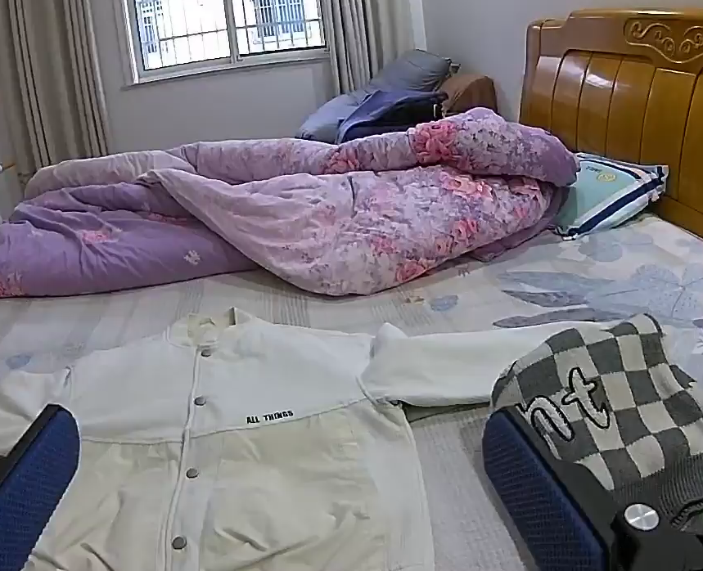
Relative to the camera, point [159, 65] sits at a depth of 10.3 ft.
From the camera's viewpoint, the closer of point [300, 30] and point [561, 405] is point [561, 405].
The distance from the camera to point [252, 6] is 10.2 ft.
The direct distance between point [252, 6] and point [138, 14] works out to 2.7 ft.
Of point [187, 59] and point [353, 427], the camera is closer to point [353, 427].
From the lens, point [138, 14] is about 9.7 ft away.
